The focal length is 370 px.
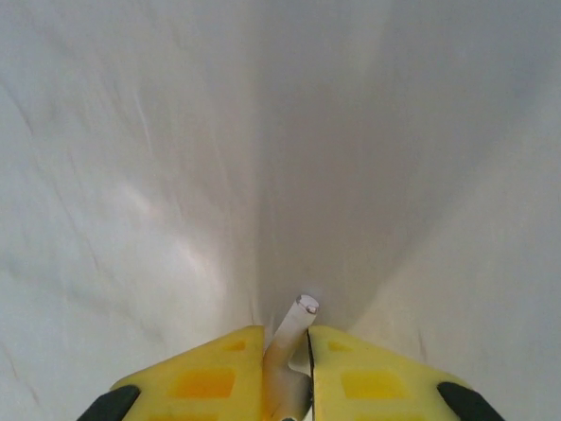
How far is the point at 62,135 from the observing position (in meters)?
0.092

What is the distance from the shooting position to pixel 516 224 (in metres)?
0.081

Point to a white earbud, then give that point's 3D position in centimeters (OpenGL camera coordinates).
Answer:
(295, 323), at (0.4, -2.8, -9.1)

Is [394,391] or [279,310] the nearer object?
[394,391]

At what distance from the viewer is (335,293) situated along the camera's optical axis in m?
0.091

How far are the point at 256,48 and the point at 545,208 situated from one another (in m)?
0.071

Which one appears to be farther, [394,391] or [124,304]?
[124,304]

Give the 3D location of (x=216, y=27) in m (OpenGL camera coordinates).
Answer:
(-0.014, 0.040, -0.081)

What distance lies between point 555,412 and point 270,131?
3.77 inches

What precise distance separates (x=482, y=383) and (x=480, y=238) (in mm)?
37

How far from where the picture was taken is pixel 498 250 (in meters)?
0.082

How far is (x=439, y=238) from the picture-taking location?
0.084 meters

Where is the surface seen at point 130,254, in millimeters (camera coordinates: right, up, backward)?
(-39, -12, -97)

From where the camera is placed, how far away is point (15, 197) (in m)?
0.099

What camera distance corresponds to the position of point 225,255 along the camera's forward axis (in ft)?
0.305

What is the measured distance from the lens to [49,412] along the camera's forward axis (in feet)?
0.377

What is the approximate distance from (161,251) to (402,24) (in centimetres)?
7.7

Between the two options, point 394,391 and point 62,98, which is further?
point 62,98
